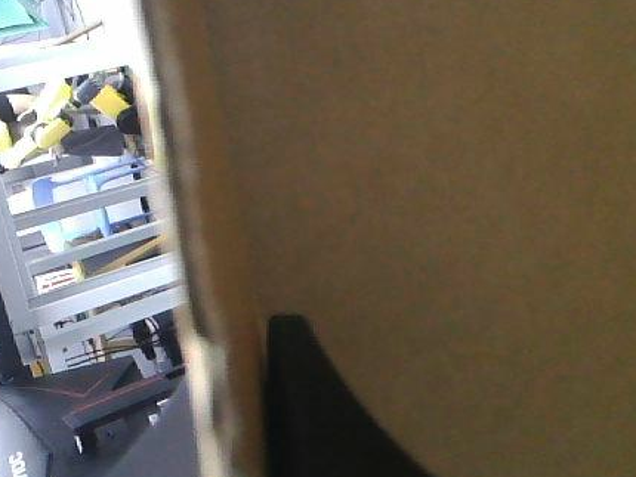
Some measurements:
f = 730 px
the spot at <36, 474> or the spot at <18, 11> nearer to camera the spot at <36, 474>
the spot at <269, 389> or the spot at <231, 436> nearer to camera the spot at <231, 436>
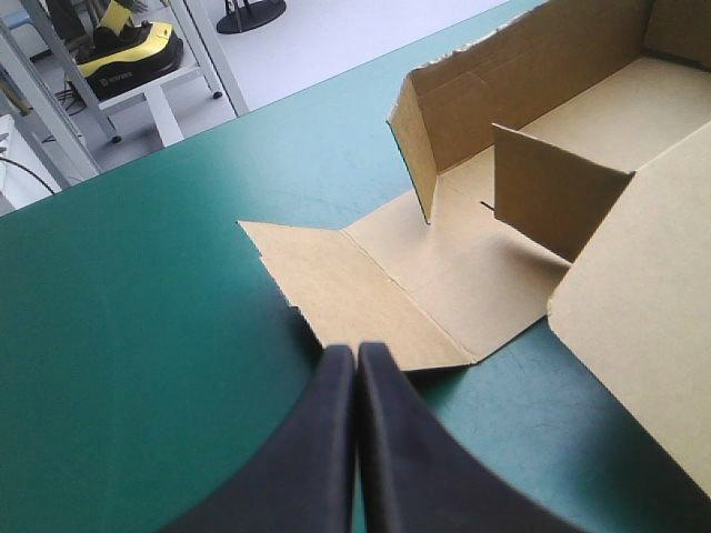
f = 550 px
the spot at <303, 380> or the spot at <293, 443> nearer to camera the spot at <293, 443>
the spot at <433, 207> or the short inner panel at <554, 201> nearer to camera the short inner panel at <554, 201>
